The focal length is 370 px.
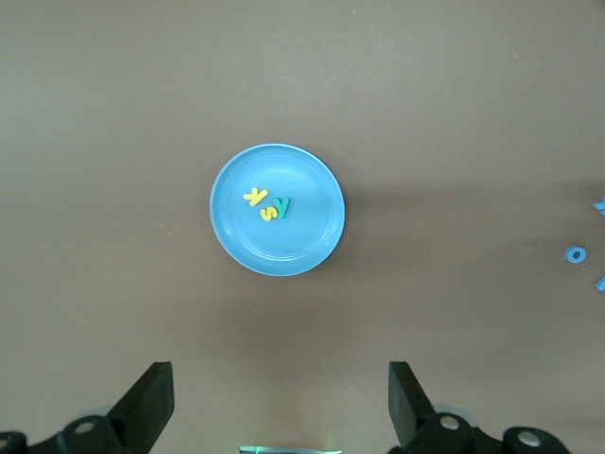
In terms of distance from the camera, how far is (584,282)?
0.54 m

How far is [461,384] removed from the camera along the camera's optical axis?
61.0 cm

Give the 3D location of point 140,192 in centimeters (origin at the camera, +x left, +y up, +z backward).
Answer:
(25.8, 6.0, -57.0)

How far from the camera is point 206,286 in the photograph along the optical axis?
0.60 metres

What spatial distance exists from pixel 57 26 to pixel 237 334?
53.3 cm

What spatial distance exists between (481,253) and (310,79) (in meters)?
0.35

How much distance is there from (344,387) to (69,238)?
528 millimetres

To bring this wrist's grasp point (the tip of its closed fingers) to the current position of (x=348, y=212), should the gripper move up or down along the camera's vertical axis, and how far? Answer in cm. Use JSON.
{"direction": "up", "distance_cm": 9.0}

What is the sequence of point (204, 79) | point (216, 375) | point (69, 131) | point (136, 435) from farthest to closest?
1. point (216, 375)
2. point (69, 131)
3. point (204, 79)
4. point (136, 435)

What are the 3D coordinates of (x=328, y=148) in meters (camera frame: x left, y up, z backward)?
(-0.033, 0.118, -0.525)

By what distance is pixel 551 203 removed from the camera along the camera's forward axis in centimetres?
51.7

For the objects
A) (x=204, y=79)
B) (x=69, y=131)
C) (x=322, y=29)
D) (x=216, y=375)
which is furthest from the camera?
(x=216, y=375)

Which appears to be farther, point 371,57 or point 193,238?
point 193,238

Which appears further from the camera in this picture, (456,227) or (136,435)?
(456,227)

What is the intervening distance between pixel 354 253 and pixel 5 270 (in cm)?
60.3

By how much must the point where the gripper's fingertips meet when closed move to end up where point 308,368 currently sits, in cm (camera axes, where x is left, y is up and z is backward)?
(-1.6, -17.4, -46.5)

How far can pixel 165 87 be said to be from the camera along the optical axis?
1.714ft

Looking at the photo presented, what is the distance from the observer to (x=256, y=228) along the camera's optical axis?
56.0 cm

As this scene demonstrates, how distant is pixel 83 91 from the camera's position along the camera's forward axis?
535mm

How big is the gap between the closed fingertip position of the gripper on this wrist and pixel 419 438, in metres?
0.08

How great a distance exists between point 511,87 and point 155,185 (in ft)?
1.73

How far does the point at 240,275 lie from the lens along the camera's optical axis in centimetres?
59.3

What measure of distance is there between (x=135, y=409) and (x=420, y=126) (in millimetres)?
487

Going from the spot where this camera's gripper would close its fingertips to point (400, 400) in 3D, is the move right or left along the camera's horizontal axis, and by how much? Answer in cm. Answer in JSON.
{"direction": "right", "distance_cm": 4.4}

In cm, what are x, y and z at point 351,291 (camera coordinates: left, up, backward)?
(-7.3, -9.6, -58.3)

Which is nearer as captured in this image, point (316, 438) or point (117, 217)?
point (117, 217)

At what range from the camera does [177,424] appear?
691mm
